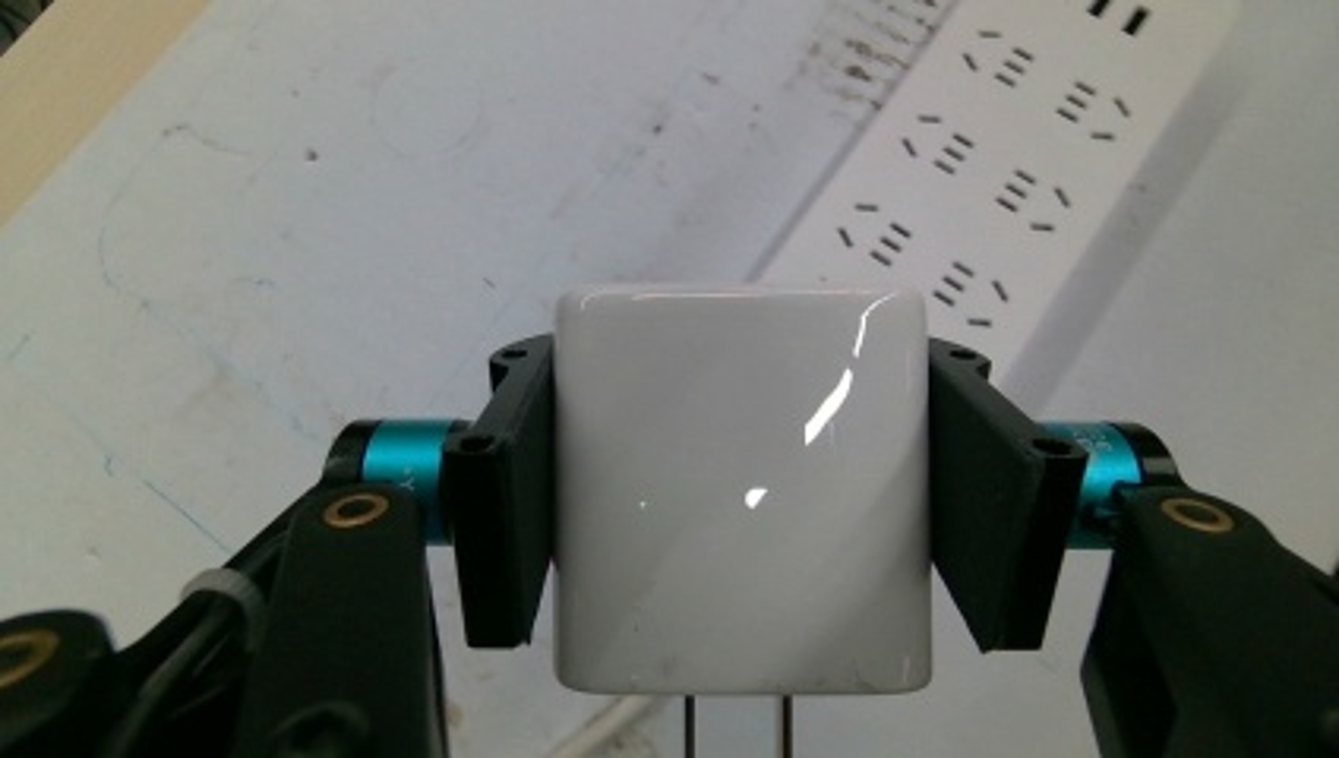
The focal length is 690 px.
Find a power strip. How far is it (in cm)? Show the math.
Pixel: (967, 197)
Endpoints: (907, 76), (1110, 217)
Apparent size = √((1110 − 907)² + (217 − 76)²) = 247 px
Real size ≈ 8.7 cm
Distance = focal length × real size / apparent size = 690 × 8.7 / 247 = 24.3 cm
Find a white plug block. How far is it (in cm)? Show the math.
Pixel: (746, 500)
Endpoints: (743, 288), (743, 693)
Apparent size = 693 − 288 = 405 px
Real size ≈ 5.3 cm
Distance = focal length × real size / apparent size = 690 × 5.3 / 405 = 9.0 cm
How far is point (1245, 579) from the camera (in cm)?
6.1
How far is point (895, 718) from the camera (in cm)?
23.5
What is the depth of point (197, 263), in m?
0.285
